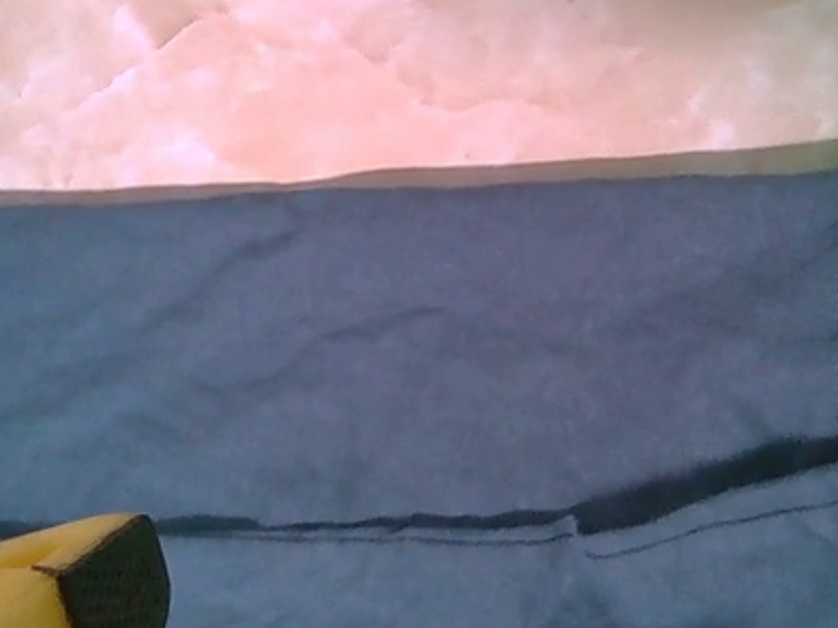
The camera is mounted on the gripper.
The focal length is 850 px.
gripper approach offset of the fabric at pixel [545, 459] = 12.3 centimetres.
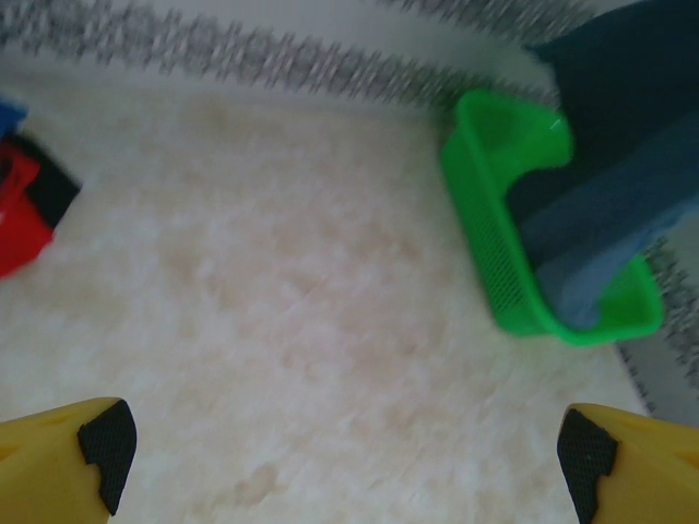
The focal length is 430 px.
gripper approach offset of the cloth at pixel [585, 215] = 35.6 centimetres.
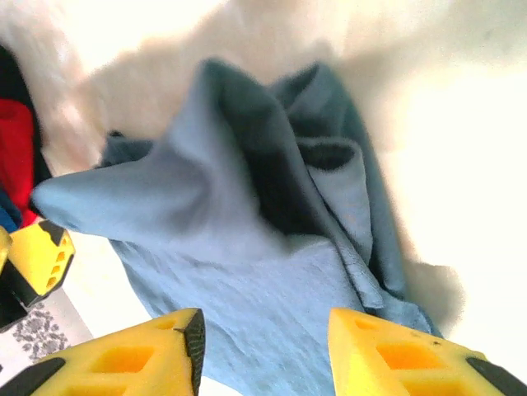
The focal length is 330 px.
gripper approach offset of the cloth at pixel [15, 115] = 26.1 centimetres.
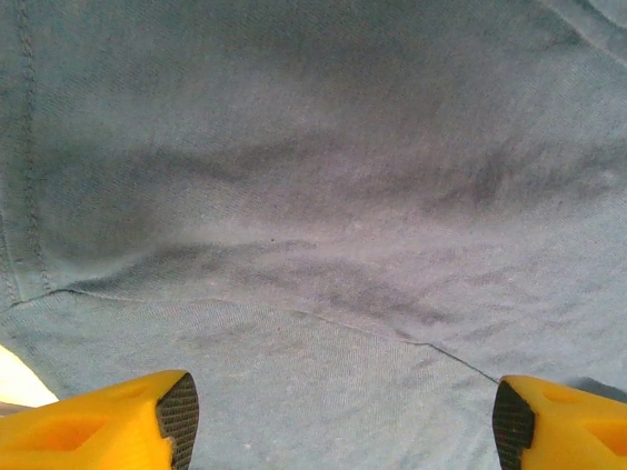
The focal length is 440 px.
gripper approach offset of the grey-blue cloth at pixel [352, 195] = 4.3 centimetres.
